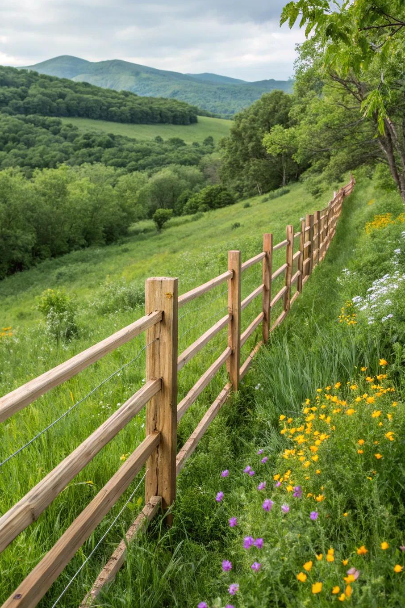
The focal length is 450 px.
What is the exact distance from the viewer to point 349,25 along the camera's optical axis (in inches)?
132

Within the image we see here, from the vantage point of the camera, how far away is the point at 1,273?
39.1 metres

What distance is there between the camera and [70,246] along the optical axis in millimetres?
48038

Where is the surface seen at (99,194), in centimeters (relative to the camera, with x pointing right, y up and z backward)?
(-1225, 1304, -5314)

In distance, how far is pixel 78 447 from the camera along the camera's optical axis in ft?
6.65

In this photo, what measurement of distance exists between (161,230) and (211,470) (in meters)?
50.6

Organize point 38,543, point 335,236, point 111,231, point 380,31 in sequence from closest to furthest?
point 38,543, point 380,31, point 335,236, point 111,231

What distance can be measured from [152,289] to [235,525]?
139 cm

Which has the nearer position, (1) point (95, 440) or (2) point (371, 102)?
(1) point (95, 440)

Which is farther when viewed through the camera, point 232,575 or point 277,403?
point 277,403

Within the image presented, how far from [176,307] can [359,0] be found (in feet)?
7.47

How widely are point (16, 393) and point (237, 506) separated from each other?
5.37ft

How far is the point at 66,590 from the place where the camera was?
7.15 feet

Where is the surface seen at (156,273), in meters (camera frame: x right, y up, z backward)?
(-1.70, 1.11, -16.41)

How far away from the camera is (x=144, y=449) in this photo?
8.38 feet

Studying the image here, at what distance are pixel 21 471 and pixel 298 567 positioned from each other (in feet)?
6.90

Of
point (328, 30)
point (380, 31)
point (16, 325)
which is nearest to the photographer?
point (328, 30)

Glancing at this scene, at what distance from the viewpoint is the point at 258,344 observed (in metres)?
5.66

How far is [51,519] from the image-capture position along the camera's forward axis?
2.58m

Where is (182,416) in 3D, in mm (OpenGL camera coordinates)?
(-168, -962, -3832)

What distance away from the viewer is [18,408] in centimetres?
161

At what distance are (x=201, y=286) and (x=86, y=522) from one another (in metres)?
2.11

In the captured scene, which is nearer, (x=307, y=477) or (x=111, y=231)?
(x=307, y=477)
